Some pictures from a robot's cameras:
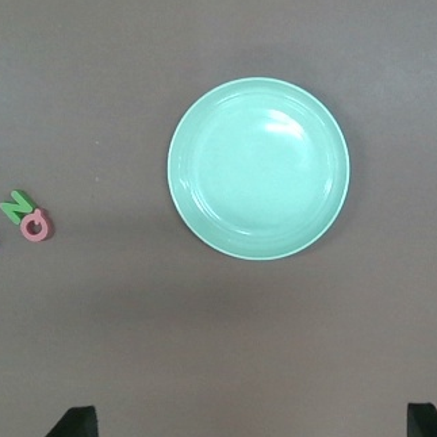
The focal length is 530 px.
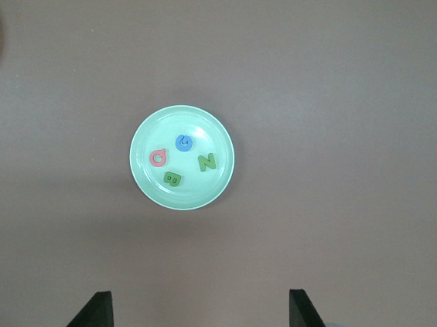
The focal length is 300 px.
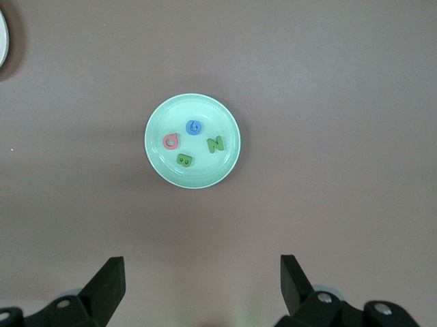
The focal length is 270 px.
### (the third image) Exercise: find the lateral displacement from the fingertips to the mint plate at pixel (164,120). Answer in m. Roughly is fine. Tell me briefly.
Approximately 0.10 meters to the left.

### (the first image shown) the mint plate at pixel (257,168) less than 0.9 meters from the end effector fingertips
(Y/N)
Y

